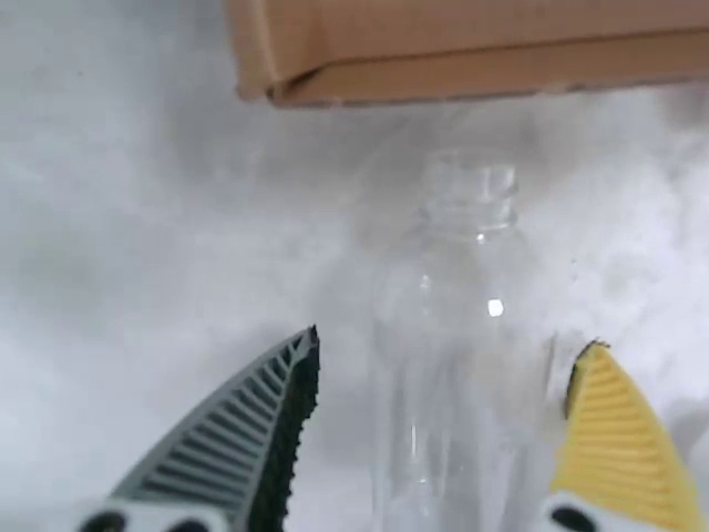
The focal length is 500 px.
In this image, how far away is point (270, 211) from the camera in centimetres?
12.8

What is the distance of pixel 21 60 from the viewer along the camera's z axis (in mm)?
114

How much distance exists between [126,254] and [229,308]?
3.0 centimetres

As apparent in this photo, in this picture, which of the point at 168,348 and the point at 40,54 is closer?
the point at 40,54

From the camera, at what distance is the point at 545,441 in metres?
0.155

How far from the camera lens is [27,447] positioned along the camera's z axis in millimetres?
152

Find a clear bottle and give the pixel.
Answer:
[461,334]

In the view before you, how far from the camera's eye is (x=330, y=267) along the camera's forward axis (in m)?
0.135

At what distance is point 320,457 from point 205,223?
3.21 inches

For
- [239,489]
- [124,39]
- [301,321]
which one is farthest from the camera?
[301,321]

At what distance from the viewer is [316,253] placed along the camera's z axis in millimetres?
133

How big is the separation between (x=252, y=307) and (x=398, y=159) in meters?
0.056

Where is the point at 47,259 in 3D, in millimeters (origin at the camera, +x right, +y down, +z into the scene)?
(-81, -2, 131)

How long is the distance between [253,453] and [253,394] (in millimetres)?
14

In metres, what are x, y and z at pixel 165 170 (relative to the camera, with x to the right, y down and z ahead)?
(-0.047, -0.024, 0.124)

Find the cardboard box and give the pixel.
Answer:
(465, 50)

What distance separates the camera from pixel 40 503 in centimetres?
16.0

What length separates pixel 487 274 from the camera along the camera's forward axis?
0.132m

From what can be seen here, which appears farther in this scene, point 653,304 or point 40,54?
point 653,304
